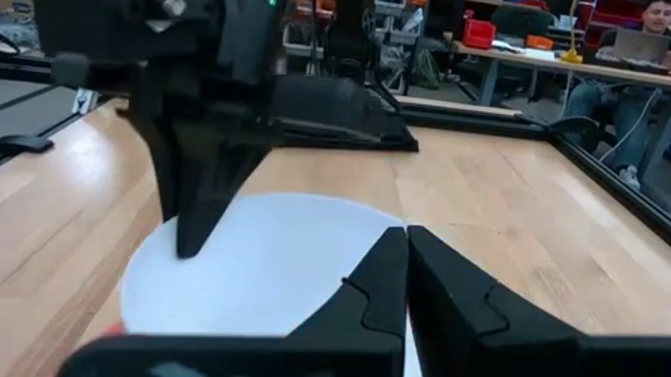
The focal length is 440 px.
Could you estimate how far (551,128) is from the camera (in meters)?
0.751

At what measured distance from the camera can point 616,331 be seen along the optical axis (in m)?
0.341

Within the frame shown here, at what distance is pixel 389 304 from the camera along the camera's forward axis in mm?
67

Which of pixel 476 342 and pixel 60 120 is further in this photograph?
pixel 60 120

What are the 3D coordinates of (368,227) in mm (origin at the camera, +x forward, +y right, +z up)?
(248, 19, -22)

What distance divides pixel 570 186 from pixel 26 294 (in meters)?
0.609

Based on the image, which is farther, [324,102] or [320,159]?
[320,159]

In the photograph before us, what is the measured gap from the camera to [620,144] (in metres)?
2.594

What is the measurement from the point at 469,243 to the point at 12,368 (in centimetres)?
36.2

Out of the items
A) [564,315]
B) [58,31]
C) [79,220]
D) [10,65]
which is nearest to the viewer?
[58,31]

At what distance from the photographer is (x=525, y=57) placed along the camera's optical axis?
222.0cm

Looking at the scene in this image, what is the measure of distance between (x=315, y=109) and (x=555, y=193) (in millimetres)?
463

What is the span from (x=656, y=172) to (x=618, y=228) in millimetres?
3259

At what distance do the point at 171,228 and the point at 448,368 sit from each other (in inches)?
7.28

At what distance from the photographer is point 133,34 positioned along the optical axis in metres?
0.173

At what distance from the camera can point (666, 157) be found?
3.076 m

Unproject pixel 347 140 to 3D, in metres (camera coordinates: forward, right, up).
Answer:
(0.611, 0.018, 0.067)

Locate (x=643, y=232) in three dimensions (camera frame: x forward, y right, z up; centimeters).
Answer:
(49.4, 36.2, -5.2)

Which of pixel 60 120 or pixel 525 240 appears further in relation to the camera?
pixel 60 120

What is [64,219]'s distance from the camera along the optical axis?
0.395m

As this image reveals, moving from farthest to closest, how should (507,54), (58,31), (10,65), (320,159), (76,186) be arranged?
1. (507,54)
2. (10,65)
3. (320,159)
4. (76,186)
5. (58,31)

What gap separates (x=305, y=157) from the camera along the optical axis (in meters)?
0.570

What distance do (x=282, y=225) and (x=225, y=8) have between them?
0.390ft
